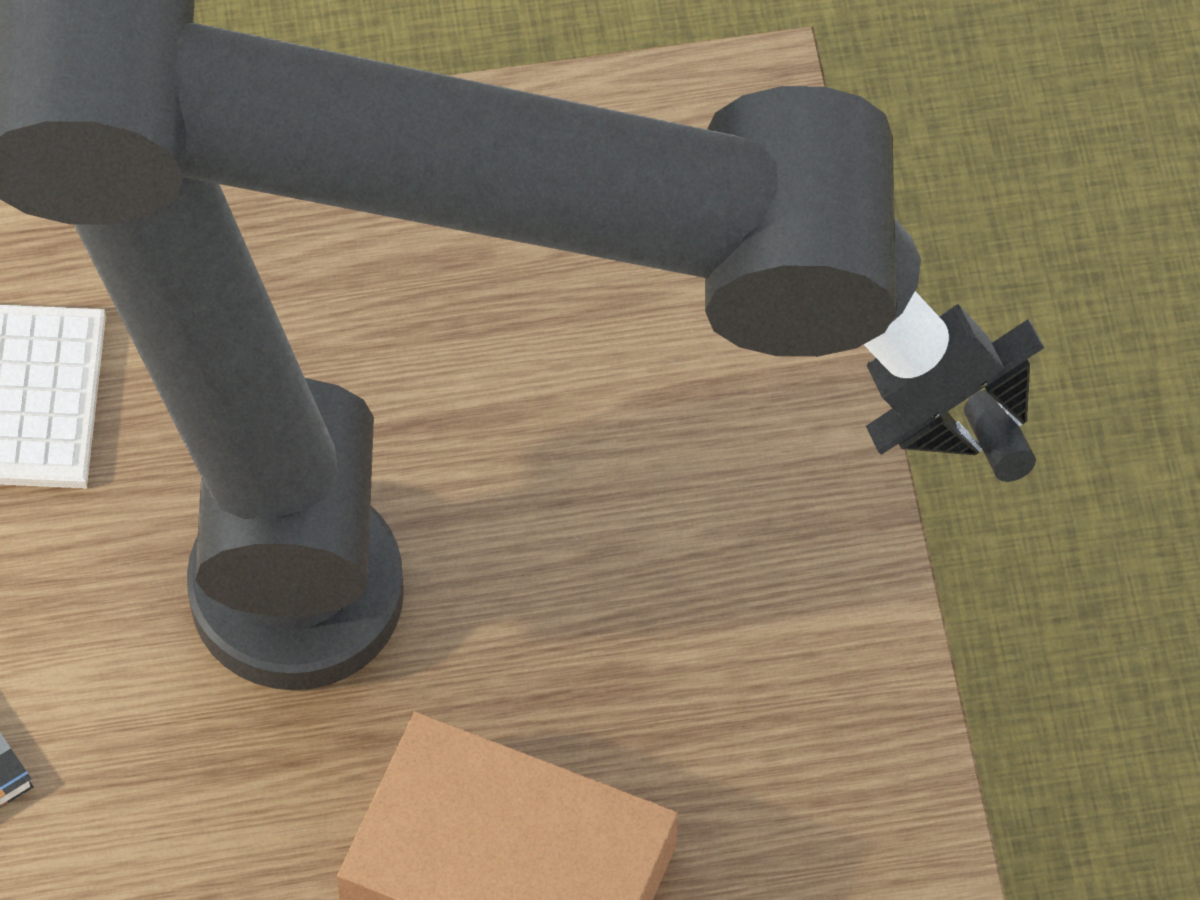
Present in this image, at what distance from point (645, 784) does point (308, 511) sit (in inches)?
11.85

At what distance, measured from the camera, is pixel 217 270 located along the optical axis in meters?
2.41

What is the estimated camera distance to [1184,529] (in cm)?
371.5

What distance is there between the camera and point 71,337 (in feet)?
9.54

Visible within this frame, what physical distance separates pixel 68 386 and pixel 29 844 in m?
0.32

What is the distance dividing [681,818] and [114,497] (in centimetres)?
43.7

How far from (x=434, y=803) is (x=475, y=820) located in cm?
2.8

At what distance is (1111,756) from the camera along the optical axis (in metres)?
3.62

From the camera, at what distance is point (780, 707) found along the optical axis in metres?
2.81

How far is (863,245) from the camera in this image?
239.0 cm

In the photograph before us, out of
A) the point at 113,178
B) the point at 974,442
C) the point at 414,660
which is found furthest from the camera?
the point at 414,660

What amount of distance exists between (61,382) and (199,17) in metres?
1.10

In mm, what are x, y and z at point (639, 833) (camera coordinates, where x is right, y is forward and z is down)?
(25, 2705, 239)

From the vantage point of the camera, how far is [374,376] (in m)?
2.92

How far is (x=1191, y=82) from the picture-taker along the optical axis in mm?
3920

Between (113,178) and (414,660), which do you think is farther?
(414,660)

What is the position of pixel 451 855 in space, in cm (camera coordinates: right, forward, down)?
(-9.2, 269.7, 25.2)

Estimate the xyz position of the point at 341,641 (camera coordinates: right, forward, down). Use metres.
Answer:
(-0.166, 2.790, 0.123)

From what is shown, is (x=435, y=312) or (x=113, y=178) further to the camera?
(x=435, y=312)

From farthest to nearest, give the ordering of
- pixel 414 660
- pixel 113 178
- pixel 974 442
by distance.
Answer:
pixel 414 660
pixel 974 442
pixel 113 178

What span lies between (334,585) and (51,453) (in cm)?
27.6

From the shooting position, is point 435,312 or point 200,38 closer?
point 200,38

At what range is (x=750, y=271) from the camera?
2.38m
